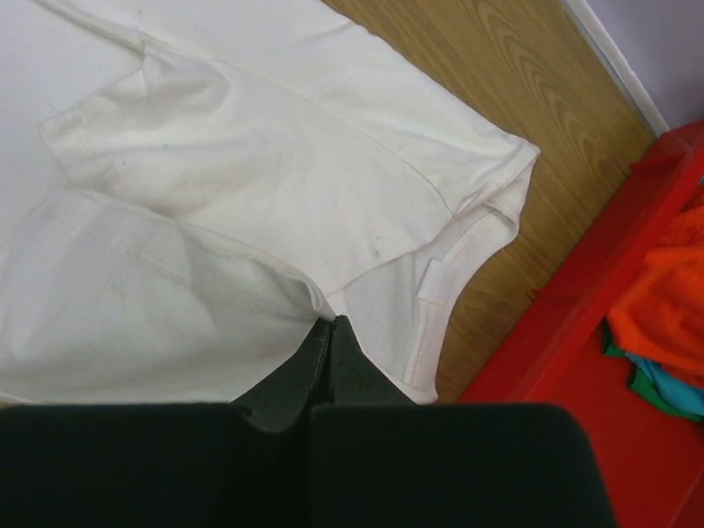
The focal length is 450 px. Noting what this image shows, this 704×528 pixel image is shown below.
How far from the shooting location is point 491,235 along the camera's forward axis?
341mm

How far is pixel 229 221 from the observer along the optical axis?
0.933ft

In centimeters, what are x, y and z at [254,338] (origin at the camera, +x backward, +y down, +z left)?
(-16.1, 2.7, 3.5)

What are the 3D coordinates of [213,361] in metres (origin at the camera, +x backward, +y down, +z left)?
(-0.179, 0.039, 0.055)

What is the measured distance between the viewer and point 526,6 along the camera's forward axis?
0.356 metres

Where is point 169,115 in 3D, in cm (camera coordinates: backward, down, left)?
(-26.7, -8.8, 10.8)

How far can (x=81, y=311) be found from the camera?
0.188 meters

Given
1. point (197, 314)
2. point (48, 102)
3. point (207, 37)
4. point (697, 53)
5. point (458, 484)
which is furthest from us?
point (697, 53)

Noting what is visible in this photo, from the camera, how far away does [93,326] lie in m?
0.186

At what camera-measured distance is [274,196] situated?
29.3 cm

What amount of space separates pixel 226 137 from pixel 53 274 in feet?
0.425

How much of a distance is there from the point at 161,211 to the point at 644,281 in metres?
0.328

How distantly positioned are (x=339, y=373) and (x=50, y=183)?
0.243 meters

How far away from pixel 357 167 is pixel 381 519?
28.8cm

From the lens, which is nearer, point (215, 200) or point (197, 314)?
point (197, 314)

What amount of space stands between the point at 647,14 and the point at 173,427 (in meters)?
0.463

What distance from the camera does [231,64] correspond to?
0.923ft

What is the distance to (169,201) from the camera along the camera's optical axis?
0.884ft

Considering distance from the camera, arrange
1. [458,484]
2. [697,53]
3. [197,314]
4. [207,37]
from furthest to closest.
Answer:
[697,53] > [207,37] > [197,314] > [458,484]

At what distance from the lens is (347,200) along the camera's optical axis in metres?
0.306

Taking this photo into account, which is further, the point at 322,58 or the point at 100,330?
the point at 322,58

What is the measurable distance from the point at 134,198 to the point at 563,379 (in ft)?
1.130

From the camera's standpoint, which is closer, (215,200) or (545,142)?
(215,200)
